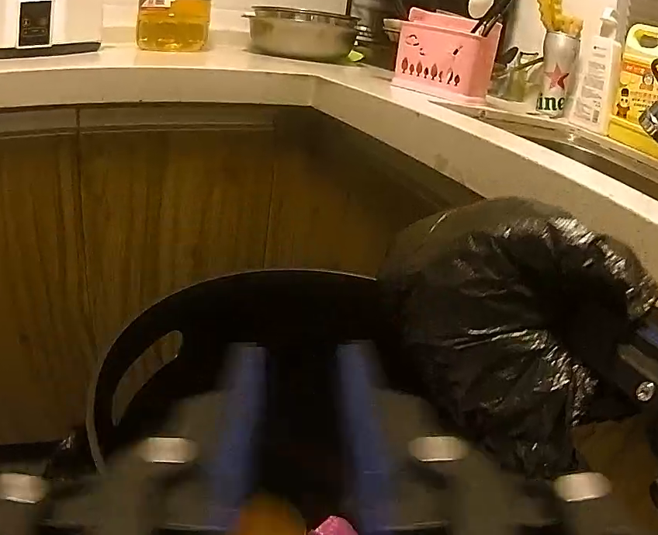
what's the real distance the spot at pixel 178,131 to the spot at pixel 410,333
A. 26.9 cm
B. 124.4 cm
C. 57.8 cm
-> C. 57.8 cm
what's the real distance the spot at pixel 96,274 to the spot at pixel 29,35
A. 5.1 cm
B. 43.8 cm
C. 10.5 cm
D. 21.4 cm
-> B. 43.8 cm
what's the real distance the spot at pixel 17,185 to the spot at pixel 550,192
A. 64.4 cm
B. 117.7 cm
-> A. 64.4 cm
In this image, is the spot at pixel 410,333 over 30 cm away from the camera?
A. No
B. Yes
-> A. No
